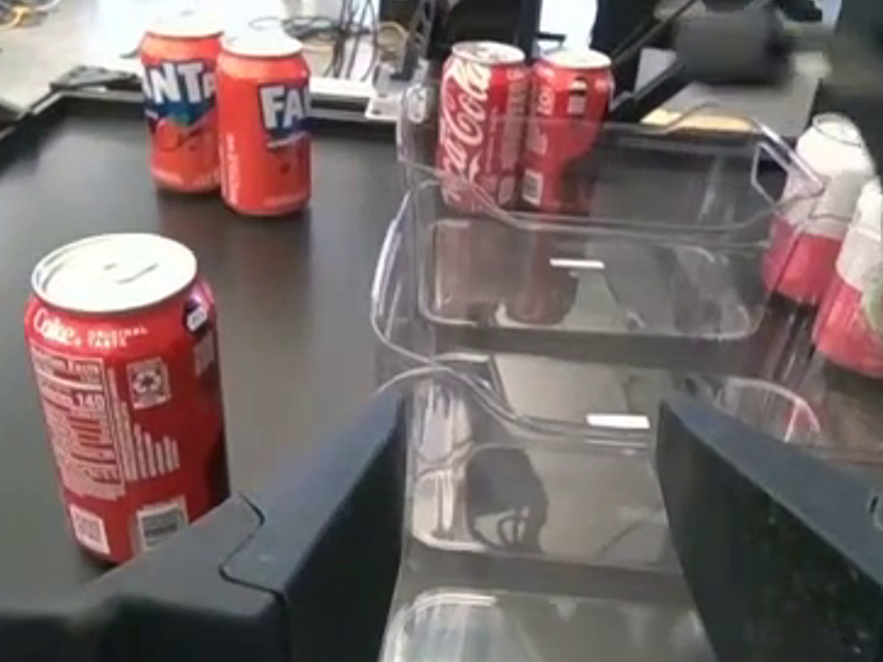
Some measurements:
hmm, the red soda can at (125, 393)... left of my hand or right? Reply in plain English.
That's left.

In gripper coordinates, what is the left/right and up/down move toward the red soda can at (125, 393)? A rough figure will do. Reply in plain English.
Go 13 cm left and 7 cm down.

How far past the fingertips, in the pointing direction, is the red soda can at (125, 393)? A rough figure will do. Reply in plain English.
Still 15 cm.

